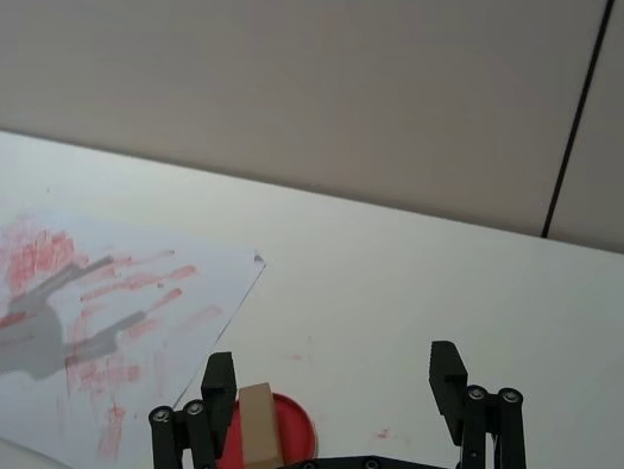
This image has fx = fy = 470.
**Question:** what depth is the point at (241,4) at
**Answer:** about 15.3 in

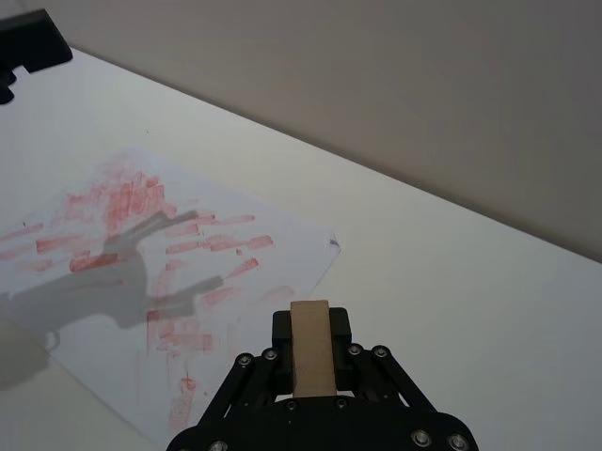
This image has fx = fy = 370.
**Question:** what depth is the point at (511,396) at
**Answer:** about 9.8 in

